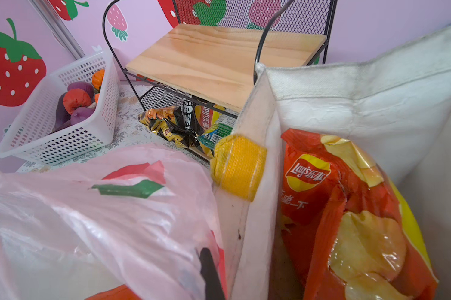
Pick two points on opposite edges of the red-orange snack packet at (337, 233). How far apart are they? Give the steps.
Actual span ≈ 11.6 cm
Opposite edges: (286, 247), (411, 213)
Span in pixels = √((411 − 286)² + (247 − 213)²) = 130 px
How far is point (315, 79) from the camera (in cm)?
14.6
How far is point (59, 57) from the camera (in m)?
0.69
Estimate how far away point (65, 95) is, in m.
0.60
